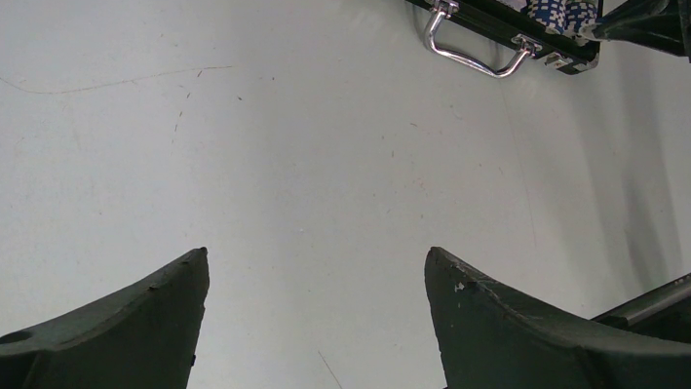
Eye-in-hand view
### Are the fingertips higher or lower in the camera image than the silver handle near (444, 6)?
Lower.

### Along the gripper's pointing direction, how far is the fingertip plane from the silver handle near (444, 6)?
Approximately 29.2 cm.

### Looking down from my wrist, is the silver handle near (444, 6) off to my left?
nope

